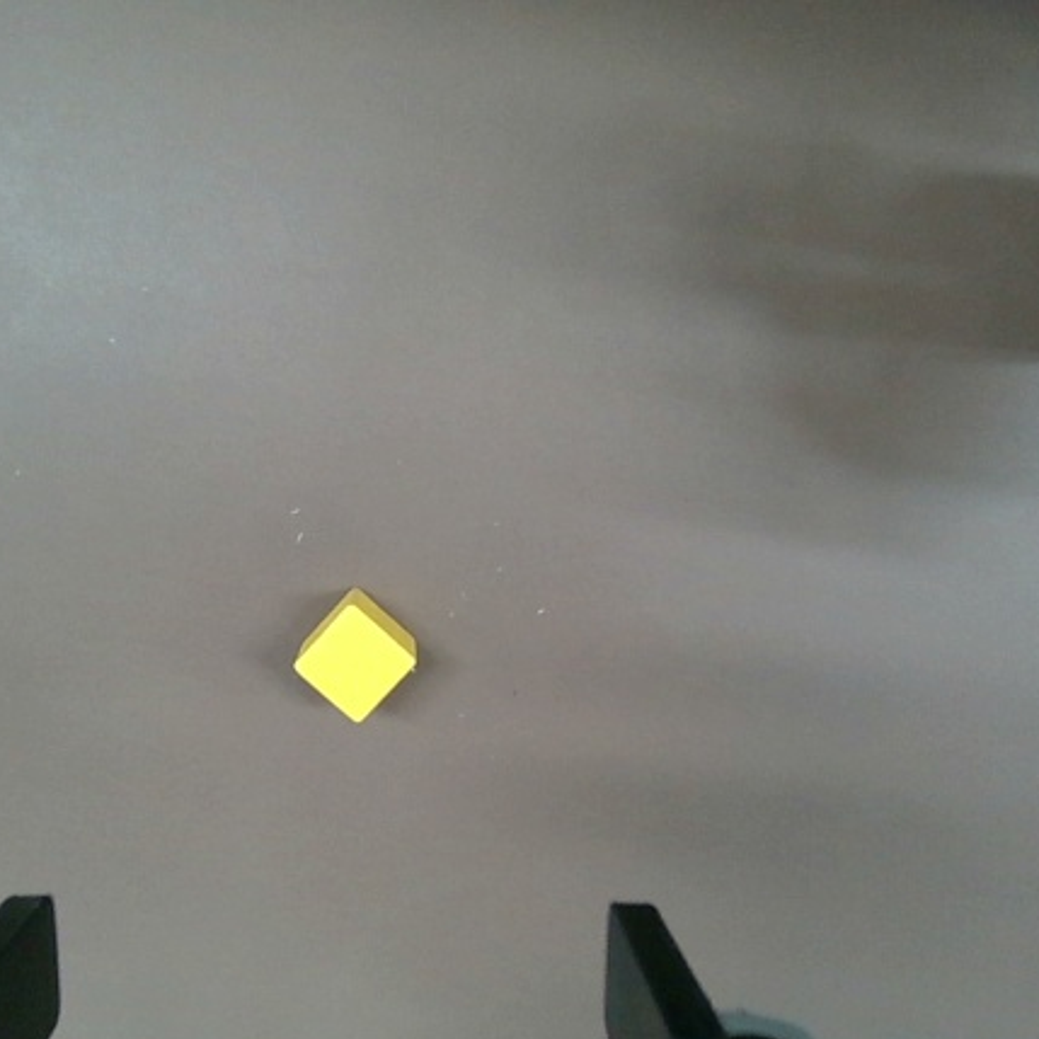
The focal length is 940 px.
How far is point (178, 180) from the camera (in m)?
0.515
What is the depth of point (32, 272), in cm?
52.6
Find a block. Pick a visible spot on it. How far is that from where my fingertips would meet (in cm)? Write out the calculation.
Where the fingertips would meet: at (341, 926), depth ≈ 16.4 cm
Block: at (357, 655), depth ≈ 51.0 cm
Forward = object depth − fingertip depth = 51.0 − 16.4 = 34.6 cm
Right of the fingertips ≈ -1.4 cm
Down from the fingertips ≈ -2.2 cm
Total distance = √(forward² + right² + down²) = √(34.6² + (-1.4)² + (-2.2)²) = 34.7 cm
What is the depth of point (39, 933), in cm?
14.2
